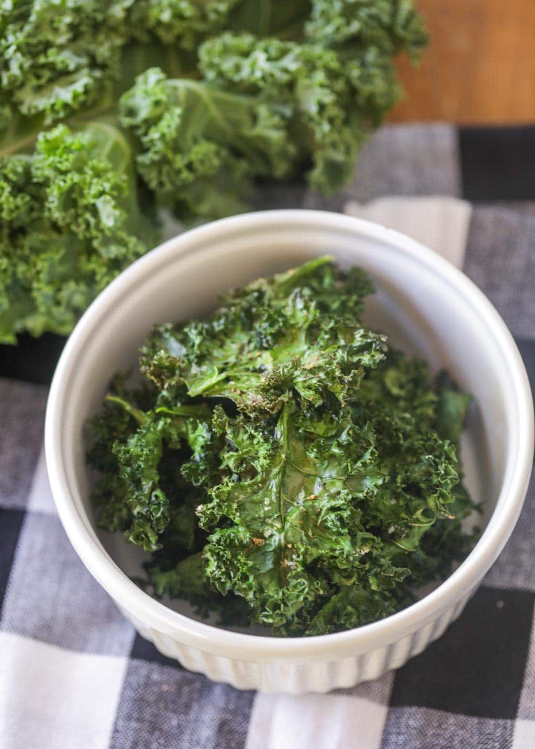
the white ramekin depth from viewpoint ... 309 mm.
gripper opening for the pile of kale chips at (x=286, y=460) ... 81 mm.
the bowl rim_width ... 100 mm.
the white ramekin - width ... 108 mm.
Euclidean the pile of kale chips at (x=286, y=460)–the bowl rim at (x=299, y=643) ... 37 mm.
